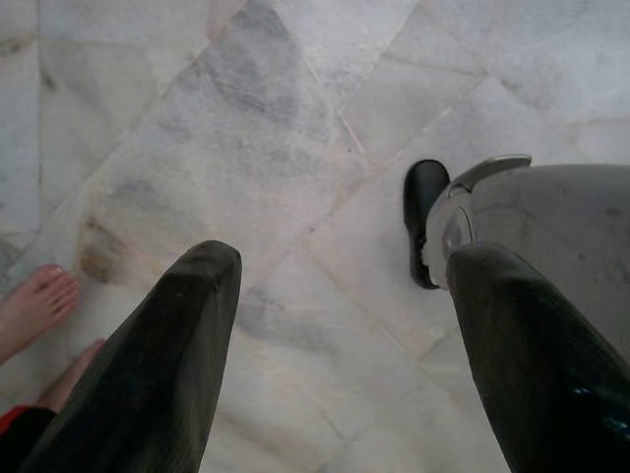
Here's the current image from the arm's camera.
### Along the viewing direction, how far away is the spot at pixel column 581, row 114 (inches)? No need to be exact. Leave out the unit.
23

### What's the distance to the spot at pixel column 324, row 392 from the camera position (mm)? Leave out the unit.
684

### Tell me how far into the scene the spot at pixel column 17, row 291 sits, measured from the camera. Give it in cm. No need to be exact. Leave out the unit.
58

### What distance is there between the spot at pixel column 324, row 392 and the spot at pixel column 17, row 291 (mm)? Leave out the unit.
496

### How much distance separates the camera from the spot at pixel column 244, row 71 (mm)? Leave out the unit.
607

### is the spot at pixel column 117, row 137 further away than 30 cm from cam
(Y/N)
Y.

